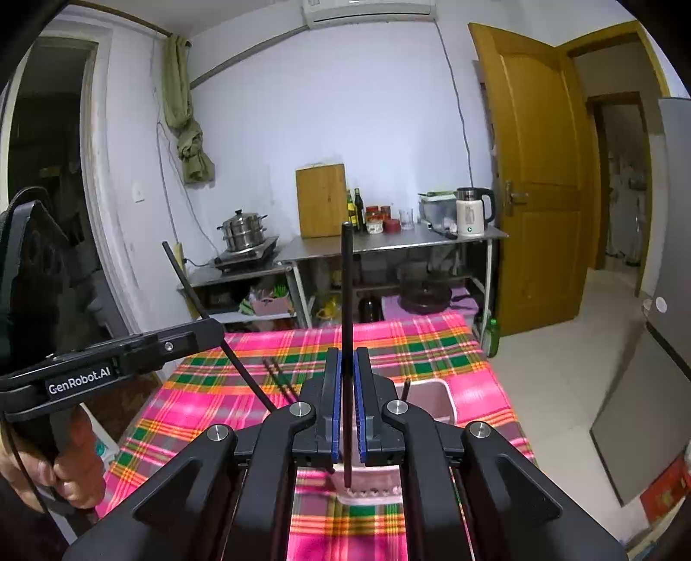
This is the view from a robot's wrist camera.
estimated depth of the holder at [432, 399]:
30 centimetres.
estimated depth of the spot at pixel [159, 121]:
108 centimetres.
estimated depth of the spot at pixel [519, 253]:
128 centimetres.
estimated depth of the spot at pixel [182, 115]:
115 centimetres.
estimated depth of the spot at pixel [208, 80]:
125 centimetres.
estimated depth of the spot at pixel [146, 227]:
112 centimetres.
